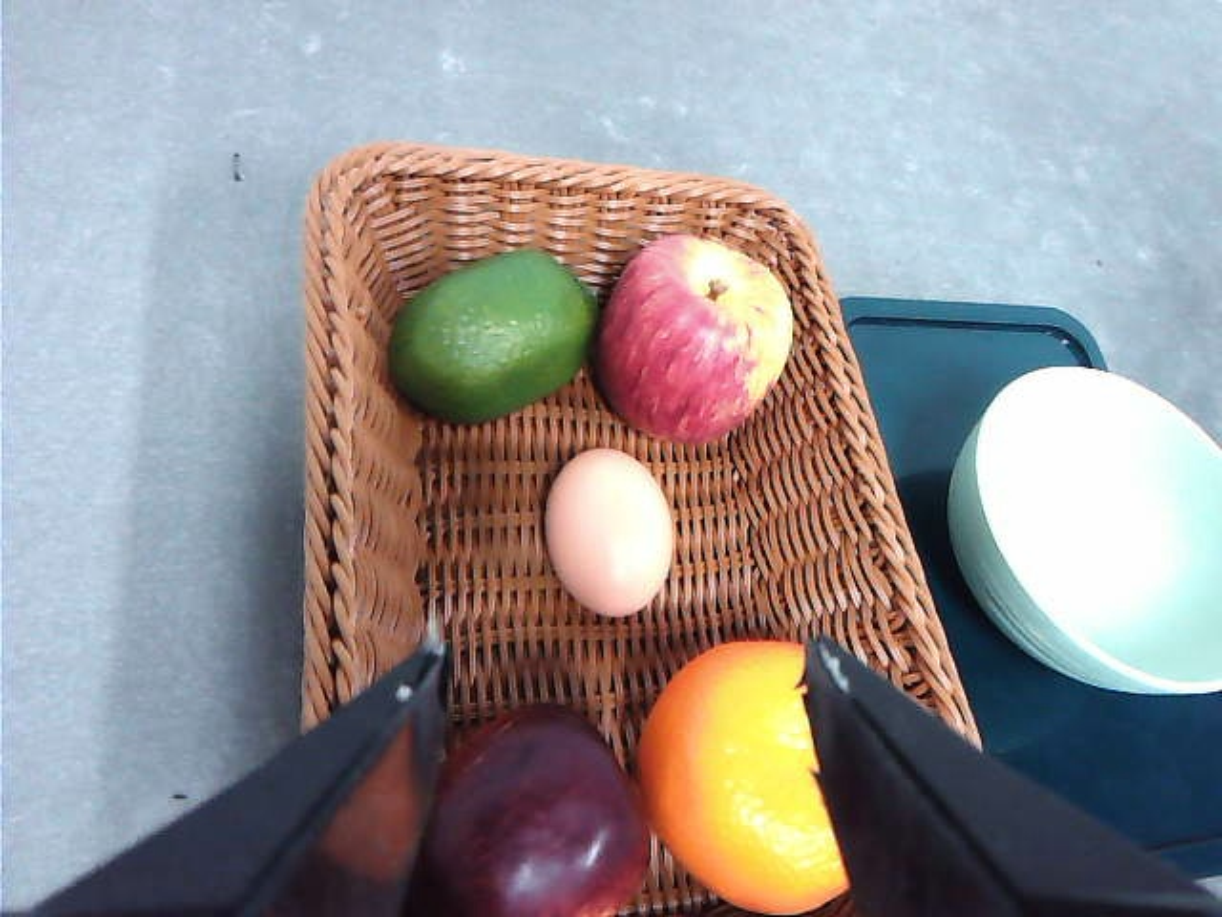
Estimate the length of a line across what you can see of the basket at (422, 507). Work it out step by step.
Real size: about 19.8 cm
Edges: (309, 452), (883, 455)
Apparent size = sqrt((883 - 309)^2 + (455 - 452)^2) = 574 px
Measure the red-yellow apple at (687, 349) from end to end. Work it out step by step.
Real size: about 7.5 cm
Edges: (647, 431), (736, 253)
Apparent size = sqrt((736 - 647)^2 + (431 - 253)^2) = 199 px
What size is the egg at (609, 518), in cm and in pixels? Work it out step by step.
Real size: about 5.9 cm
Edges: (609, 449), (609, 614)
Apparent size = 614 - 449 = 165 px
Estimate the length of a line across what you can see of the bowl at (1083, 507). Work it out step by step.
Real size: about 13.5 cm
Edges: (1085, 369), (1085, 681)
Apparent size = 681 - 369 = 312 px
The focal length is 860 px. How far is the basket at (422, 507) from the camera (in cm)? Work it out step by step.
Distance from the camera = focal length * real size / apparent size = 860 * 19.8 / 574 = 29.7 cm
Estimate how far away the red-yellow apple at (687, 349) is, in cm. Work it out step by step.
Distance from the camera = focal length * real size / apparent size = 860 * 7.5 / 199 = 32.4 cm
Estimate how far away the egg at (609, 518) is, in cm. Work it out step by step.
Distance from the camera = focal length * real size / apparent size = 860 * 5.9 / 165 = 30.8 cm
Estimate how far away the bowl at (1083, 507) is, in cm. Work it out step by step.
Distance from the camera = focal length * real size / apparent size = 860 * 13.5 / 312 = 37.2 cm
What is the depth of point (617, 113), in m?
0.457
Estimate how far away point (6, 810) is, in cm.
24.7
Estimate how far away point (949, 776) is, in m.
0.088
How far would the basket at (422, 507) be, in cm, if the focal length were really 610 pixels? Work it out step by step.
Distance from the camera = focal length * real size / apparent size = 610 * 19.8 / 574 = 21.0 cm
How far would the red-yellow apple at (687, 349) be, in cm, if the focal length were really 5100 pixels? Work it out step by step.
Distance from the camera = focal length * real size / apparent size = 5100 * 7.5 / 199 = 192.2 cm
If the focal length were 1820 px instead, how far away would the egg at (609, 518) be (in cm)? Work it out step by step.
Distance from the camera = focal length * real size / apparent size = 1820 * 5.9 / 165 = 65.1 cm
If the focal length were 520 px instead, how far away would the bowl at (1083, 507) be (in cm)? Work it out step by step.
Distance from the camera = focal length * real size / apparent size = 520 * 13.5 / 312 = 22.5 cm
